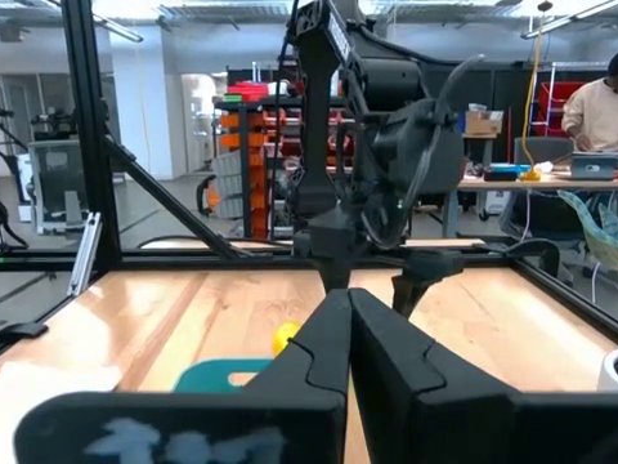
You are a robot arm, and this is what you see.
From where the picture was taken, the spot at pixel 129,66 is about 459 cm away.
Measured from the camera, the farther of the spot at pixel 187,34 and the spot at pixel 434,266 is the spot at pixel 187,34.
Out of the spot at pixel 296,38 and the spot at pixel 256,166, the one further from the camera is the spot at pixel 256,166.
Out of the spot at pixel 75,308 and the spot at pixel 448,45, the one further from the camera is the spot at pixel 448,45.
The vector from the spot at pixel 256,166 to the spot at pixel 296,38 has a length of 195 cm.
